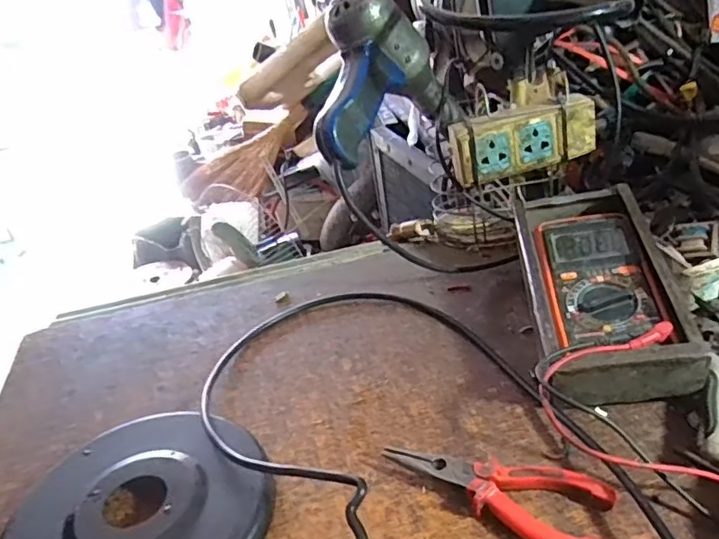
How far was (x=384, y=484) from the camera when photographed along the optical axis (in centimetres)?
37.6

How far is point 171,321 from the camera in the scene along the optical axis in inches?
22.21

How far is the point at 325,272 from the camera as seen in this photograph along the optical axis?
1.995 ft

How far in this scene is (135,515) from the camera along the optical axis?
1.263 ft

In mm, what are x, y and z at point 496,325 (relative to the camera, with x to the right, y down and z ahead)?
(120, 49, 495)

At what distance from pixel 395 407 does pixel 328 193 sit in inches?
62.50

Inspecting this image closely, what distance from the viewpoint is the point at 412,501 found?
0.362 m

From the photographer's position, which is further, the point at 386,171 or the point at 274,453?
the point at 386,171

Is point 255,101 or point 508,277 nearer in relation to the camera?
point 508,277

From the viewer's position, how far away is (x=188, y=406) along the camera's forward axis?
18.35 inches

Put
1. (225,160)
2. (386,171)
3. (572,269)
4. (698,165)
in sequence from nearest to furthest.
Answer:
1. (572,269)
2. (698,165)
3. (386,171)
4. (225,160)

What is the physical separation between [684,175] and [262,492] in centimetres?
46.2

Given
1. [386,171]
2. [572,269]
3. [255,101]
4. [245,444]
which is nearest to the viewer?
[245,444]

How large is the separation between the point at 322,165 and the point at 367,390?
60.21 inches

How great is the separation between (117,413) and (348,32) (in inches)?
13.85

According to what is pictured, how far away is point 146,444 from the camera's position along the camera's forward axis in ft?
1.352

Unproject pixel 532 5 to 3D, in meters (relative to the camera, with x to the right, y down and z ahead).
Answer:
(0.149, -0.223, 0.496)

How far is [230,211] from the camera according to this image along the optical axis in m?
1.985

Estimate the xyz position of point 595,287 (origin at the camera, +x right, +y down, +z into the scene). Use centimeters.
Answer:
(18.7, 1.5, 44.1)

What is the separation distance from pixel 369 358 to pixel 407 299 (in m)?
0.084

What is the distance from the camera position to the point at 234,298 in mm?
584

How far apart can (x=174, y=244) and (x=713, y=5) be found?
5.569 ft
